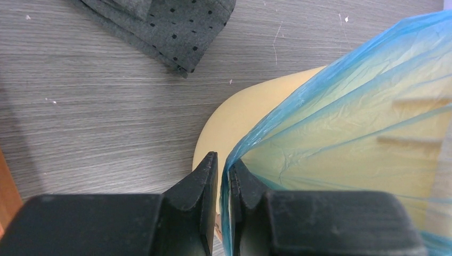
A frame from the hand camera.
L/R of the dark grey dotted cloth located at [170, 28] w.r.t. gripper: Left.
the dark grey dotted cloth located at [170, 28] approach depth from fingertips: 124 mm.
